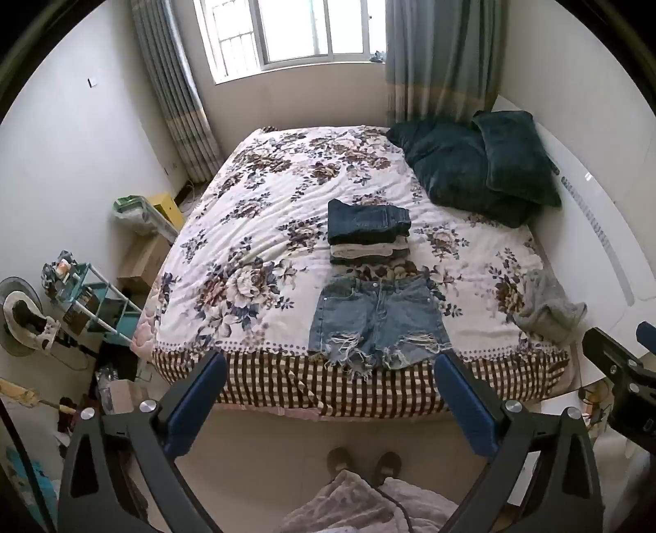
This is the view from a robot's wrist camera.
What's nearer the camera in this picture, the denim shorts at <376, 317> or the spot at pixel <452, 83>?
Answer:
the denim shorts at <376, 317>
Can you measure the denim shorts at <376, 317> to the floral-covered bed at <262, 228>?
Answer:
around 65.5 cm
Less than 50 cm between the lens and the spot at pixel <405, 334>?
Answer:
no
